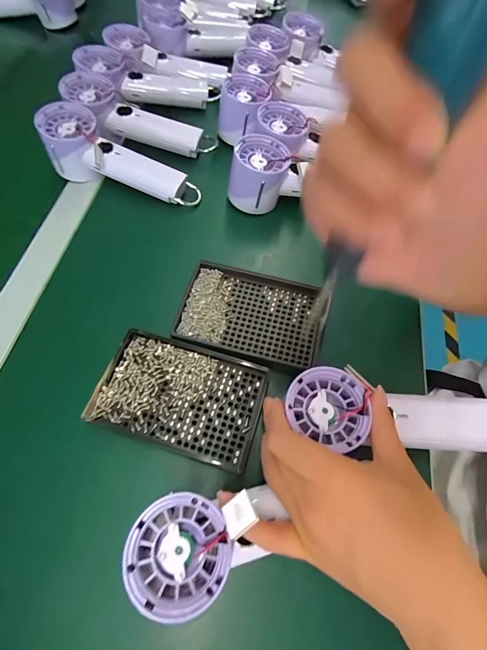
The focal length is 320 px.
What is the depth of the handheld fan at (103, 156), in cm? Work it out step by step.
Endpoints: (42, 106), (193, 206)
Actual span ≈ 21.9 cm
Span in pixels = sqrt((193 - 42)^2 + (206 - 106)^2) = 181 px
Depth = focal length * actual span / span in pixels = 320 * 21.9 / 181 = 38.7 cm
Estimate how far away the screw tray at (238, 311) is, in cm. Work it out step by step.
Endpoints: (184, 300), (322, 334)
Actual span ≈ 14.0 cm
Span in pixels = sqrt((322 - 184)^2 + (334 - 300)^2) = 142 px
Depth = focal length * actual span / span in pixels = 320 * 14.0 / 142 = 31.5 cm
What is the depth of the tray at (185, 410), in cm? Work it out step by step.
Endpoints: (103, 372), (257, 423)
Actual span ≈ 14.1 cm
Span in pixels = sqrt((257 - 103)^2 + (423 - 372)^2) = 162 px
Depth = focal length * actual span / span in pixels = 320 * 14.1 / 162 = 27.9 cm
